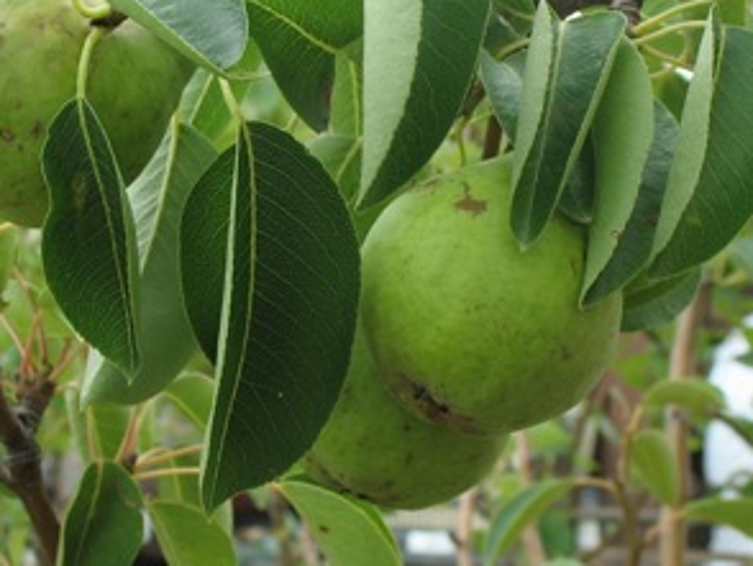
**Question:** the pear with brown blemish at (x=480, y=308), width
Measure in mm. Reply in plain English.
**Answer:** The true width of the pear with brown blemish at (x=480, y=308) is 62 millimetres.

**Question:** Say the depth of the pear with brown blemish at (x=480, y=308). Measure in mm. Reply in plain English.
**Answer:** The pear with brown blemish at (x=480, y=308) sits 502 millimetres from the camera.

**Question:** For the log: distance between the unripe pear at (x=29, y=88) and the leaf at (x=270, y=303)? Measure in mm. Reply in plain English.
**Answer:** The direct distance between the unripe pear at (x=29, y=88) and the leaf at (x=270, y=303) works out to 74 millimetres.

